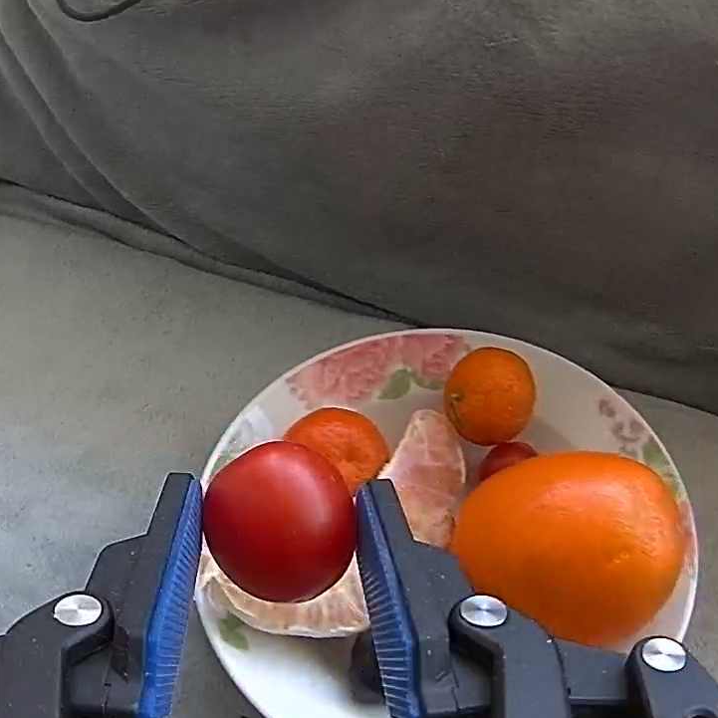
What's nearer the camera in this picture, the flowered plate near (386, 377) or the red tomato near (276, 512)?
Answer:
The red tomato.
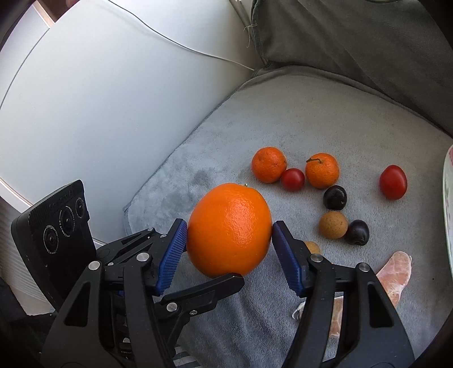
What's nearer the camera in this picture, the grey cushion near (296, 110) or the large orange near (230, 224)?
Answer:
The large orange.
